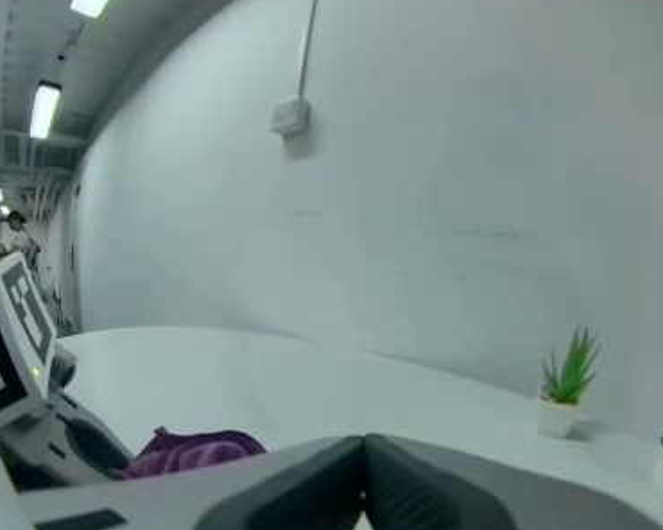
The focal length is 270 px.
the point at (275, 170) depth estimate (centimeters) ... 74.7
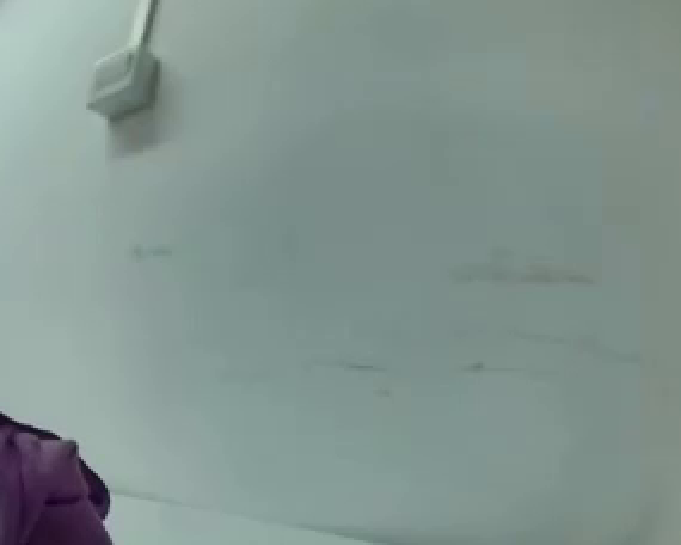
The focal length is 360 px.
the cloth at (25, 515) depth estimate (centimeters) ... 10.4
